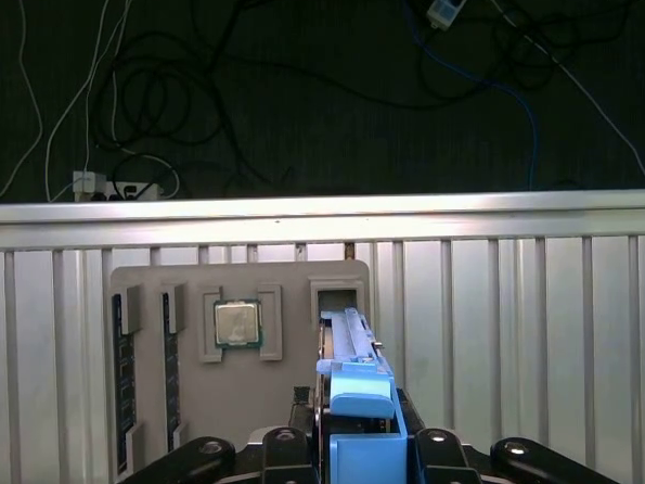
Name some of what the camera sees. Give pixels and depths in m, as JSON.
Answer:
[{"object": "processor", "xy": [240, 323], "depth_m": 0.333}, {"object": "grey tray", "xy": [173, 280], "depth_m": 0.341}, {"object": "ribbed metal table", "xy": [500, 332], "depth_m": 0.357}]

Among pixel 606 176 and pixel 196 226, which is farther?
pixel 606 176

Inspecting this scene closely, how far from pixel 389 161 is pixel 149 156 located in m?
0.675

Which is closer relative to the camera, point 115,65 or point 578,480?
point 578,480

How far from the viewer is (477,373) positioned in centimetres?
35.7

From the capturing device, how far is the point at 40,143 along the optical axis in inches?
47.13

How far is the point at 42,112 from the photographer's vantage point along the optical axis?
1199 mm

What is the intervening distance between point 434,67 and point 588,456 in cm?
108.4

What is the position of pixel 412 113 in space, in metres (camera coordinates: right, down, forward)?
(0.254, -0.363, 1.205)

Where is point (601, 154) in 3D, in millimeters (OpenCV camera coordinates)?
(801, -251, 1214)

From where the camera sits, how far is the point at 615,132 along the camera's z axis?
121.2 cm

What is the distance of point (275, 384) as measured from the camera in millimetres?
343

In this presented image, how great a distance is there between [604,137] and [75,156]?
1.505m

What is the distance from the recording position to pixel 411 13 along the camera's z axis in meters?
1.197

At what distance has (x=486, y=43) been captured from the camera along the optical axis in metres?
1.201

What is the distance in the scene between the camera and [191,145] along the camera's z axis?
1199 millimetres

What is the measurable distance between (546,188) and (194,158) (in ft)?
3.293
